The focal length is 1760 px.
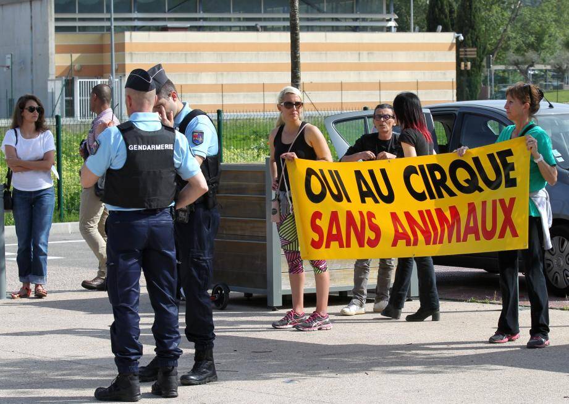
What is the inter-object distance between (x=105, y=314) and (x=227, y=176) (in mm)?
1947

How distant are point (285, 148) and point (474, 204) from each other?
1689 millimetres

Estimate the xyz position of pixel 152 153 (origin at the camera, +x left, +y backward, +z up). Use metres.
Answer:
(0.75, -9.98, 0.27)

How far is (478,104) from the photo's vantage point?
18.5 metres

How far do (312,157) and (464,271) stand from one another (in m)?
7.79

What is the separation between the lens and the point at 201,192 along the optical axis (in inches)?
410

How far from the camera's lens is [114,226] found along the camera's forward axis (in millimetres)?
10022

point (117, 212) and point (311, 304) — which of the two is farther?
point (311, 304)

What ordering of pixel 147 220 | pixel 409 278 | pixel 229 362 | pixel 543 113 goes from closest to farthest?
pixel 147 220 → pixel 229 362 → pixel 409 278 → pixel 543 113

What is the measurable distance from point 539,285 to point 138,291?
3.76 m

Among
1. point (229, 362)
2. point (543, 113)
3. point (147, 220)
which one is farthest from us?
point (543, 113)

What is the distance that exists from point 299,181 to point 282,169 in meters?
0.59

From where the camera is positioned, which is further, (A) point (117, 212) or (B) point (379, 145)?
(B) point (379, 145)

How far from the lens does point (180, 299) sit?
660 inches

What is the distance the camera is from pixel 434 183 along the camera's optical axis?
13.5 m

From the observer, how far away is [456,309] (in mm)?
15990

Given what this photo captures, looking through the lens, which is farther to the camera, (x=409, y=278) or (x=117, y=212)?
(x=409, y=278)

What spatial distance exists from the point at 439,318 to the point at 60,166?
1804cm

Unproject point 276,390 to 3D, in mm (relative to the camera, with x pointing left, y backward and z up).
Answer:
(48, -10495, -1123)

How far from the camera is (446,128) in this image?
18910mm

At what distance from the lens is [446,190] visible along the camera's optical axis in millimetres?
13476

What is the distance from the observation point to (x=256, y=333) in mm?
14029

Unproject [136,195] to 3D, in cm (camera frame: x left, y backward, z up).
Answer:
(84, -992, 3)
